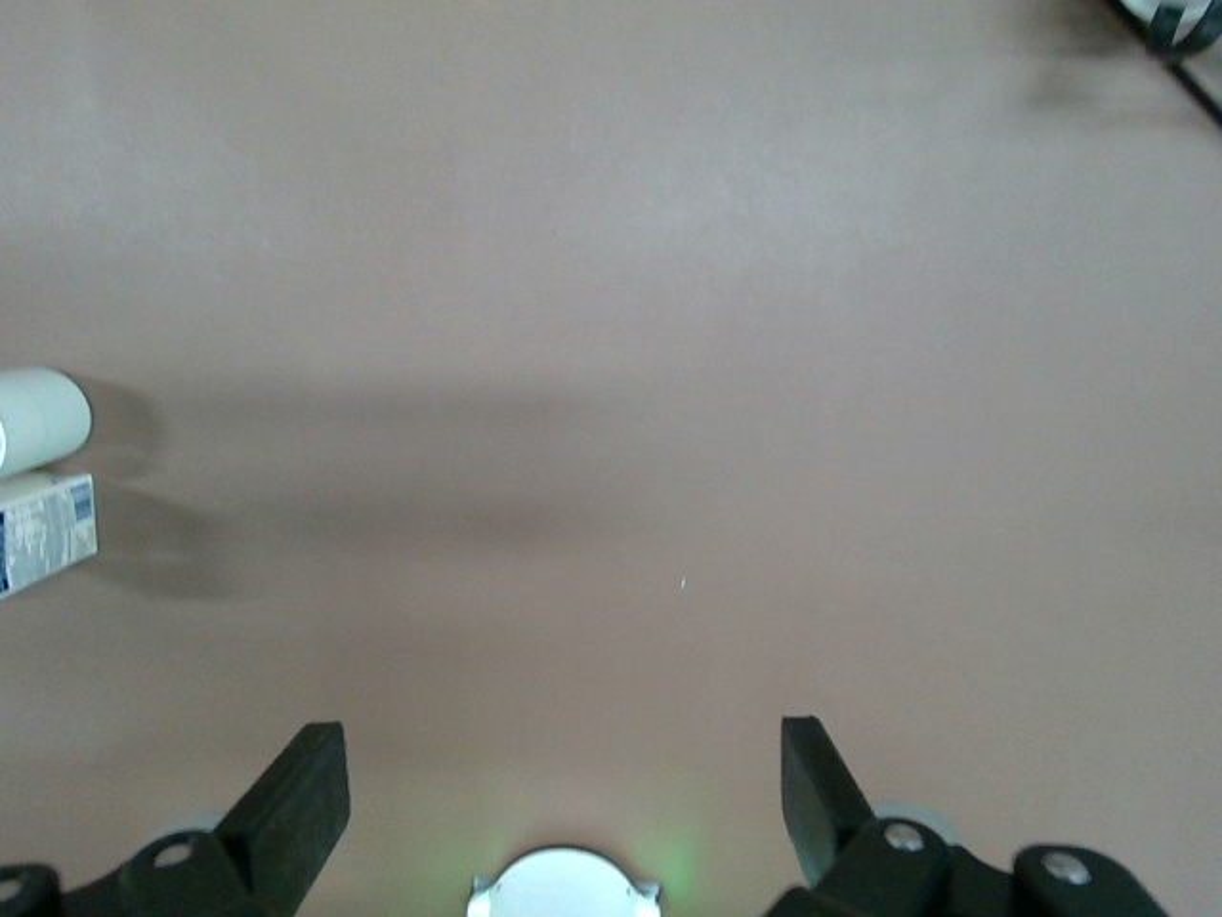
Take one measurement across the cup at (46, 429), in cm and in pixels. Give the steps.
True size ~ 7.5 cm
Endpoints: (46, 369), (46, 463)
Size in the image = 463 - 369 = 94 px
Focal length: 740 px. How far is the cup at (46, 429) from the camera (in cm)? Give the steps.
Distance from the camera = focal length * true size / size in the image = 740 * 7.5 / 94 = 59.0 cm
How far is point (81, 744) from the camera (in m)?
0.684
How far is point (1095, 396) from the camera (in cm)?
59.6
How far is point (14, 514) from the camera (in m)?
0.543
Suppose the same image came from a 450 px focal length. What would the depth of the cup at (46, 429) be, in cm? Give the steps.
Distance from the camera = focal length * true size / size in the image = 450 * 7.5 / 94 = 35.9 cm
